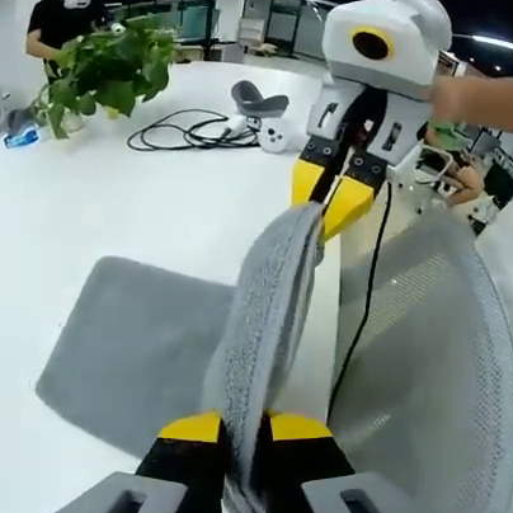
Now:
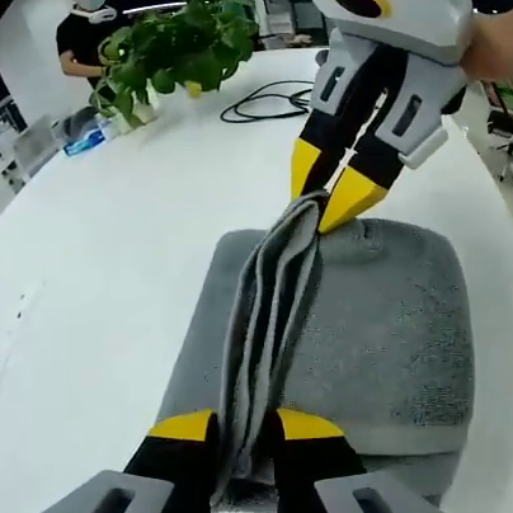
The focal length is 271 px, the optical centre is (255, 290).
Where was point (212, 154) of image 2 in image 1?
[105, 180]
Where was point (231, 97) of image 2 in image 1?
[144, 120]
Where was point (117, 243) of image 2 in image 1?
[26, 248]
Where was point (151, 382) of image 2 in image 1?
[34, 347]
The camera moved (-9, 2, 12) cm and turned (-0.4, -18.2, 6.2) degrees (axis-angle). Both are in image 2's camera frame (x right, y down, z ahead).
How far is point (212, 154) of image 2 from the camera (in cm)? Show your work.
In image 1: (105, 180)
Lens distortion: too large to triangulate
Estimated depth ≈ 36.1 cm
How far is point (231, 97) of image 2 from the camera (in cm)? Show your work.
In image 1: (144, 120)
Lens distortion: too large to triangulate
Estimated depth ≈ 53.5 cm
